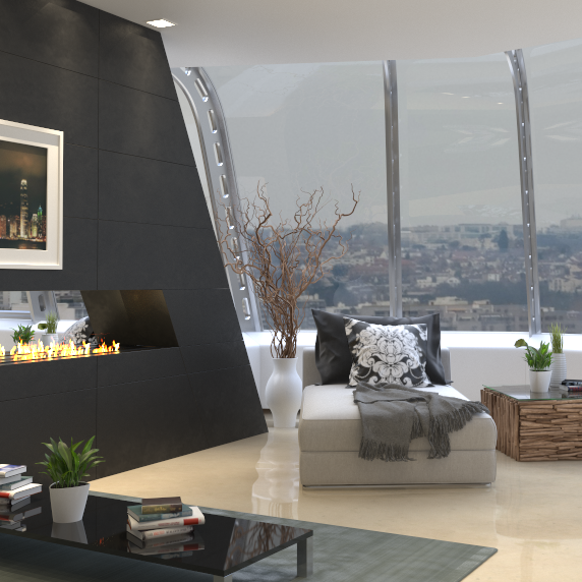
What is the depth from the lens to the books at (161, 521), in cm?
369.1
